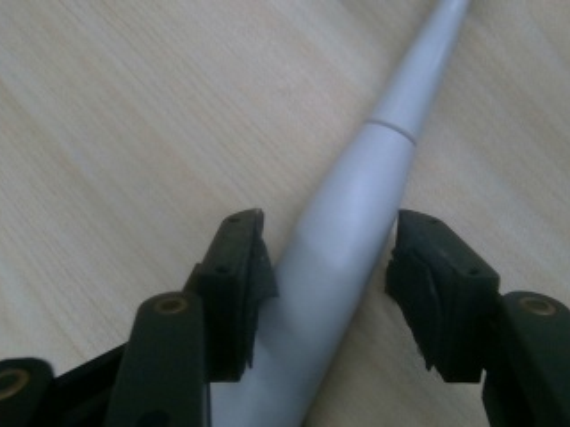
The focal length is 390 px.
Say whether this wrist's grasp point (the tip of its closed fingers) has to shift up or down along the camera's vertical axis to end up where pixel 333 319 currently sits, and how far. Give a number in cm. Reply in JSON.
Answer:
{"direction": "down", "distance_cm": 1.8}

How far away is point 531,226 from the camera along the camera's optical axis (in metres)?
0.118

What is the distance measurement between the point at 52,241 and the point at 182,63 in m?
0.073

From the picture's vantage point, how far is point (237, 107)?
12.6cm

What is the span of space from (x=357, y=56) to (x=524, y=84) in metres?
0.054

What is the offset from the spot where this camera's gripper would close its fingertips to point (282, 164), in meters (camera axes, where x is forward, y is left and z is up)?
(0.012, 0.012, 0.022)

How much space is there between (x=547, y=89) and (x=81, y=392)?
146 mm

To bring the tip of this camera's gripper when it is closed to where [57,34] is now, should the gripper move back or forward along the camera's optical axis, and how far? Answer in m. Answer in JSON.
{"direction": "forward", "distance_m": 0.020}

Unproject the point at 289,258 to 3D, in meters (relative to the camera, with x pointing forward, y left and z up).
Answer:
(0.091, -0.001, -0.011)

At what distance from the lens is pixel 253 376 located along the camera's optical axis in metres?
0.086

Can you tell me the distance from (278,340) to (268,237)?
0.140 ft

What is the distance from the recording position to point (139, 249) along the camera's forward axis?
12.6 cm

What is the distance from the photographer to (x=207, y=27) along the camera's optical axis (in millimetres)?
128

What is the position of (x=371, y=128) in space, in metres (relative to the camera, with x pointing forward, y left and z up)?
(0.094, -0.021, 0.021)

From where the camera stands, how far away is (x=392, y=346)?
0.392 ft

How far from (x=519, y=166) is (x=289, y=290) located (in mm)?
85

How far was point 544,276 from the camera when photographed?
0.117 meters

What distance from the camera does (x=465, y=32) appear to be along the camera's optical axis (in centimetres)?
12.2

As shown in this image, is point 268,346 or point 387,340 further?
point 387,340

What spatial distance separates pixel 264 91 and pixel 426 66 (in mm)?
51

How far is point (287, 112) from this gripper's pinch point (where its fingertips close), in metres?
0.042

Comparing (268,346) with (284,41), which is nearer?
(268,346)

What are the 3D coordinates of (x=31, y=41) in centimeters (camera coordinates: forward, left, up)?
(13.2, 8.6, 5.8)

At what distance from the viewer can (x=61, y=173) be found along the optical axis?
0.129m
